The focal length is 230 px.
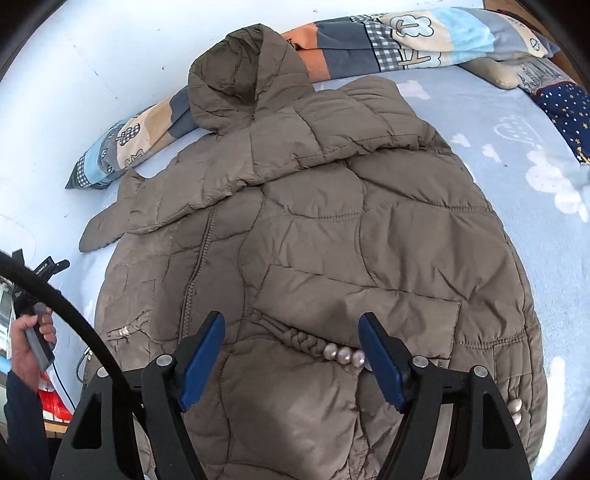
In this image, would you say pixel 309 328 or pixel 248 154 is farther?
pixel 248 154

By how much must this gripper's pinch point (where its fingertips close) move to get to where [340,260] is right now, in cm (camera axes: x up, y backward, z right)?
(3.3, -2.1, 3.2)

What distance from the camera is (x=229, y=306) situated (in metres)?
0.153

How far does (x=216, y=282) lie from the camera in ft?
0.556

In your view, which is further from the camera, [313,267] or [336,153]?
[336,153]

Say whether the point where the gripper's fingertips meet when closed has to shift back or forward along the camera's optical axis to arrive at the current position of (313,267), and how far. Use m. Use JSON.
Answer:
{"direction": "forward", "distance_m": 0.021}

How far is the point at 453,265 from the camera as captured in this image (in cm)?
11.8

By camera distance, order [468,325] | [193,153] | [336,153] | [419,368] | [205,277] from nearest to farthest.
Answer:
[419,368], [468,325], [205,277], [336,153], [193,153]

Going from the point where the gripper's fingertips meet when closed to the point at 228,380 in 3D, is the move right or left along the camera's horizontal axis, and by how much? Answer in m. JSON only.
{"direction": "left", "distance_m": 0.041}

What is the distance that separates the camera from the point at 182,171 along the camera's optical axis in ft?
0.931

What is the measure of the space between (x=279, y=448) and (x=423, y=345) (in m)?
0.102

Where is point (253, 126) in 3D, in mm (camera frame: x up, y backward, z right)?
(184, -286, -55)

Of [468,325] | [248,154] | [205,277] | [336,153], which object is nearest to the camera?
[468,325]

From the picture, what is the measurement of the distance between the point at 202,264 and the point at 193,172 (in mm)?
154

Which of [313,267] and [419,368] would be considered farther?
[313,267]

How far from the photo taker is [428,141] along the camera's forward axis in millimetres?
187

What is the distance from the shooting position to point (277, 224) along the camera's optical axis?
0.577ft

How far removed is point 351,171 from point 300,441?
0.214 m

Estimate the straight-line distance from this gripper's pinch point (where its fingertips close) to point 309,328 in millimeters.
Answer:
12

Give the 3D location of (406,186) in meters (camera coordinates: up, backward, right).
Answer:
(0.054, -0.160, 0.092)

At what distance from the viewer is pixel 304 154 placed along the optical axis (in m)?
0.209

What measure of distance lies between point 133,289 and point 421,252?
27.9cm

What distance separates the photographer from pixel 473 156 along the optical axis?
0.181 m

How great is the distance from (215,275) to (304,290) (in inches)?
2.99

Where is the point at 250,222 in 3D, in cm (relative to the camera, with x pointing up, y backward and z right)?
(2.7, -19.0, -3.5)

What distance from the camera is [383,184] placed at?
173 millimetres

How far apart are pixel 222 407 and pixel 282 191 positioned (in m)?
0.184
